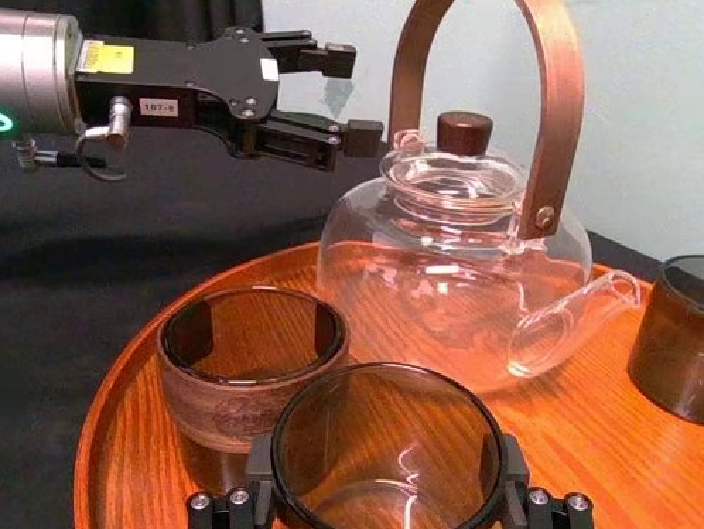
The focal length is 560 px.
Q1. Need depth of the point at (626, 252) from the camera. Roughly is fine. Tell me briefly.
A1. Seen from the camera, the point at (626, 252) lies at a depth of 44 cm.

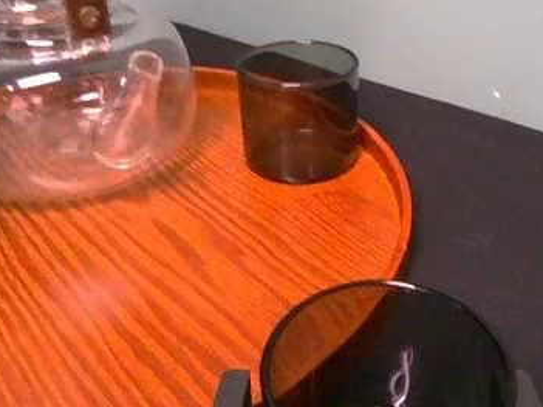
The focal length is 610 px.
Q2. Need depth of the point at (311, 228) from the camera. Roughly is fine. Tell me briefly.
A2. Seen from the camera, the point at (311, 228) lies at a depth of 30 cm.

